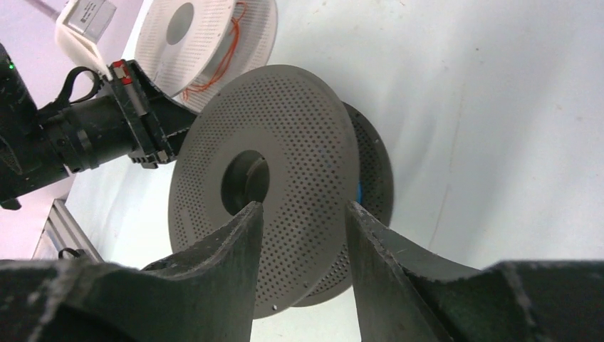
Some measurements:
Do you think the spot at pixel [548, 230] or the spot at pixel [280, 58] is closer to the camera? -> spot at pixel [548, 230]
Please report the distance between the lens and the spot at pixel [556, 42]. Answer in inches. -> 7.8
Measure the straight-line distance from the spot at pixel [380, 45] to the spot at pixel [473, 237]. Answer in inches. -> 7.1
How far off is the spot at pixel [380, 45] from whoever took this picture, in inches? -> 10.8
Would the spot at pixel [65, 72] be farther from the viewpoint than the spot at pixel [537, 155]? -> Yep
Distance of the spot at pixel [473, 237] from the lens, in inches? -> 7.9
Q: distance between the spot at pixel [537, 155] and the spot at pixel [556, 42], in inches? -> 3.0
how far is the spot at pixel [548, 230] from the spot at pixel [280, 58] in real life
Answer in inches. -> 11.5
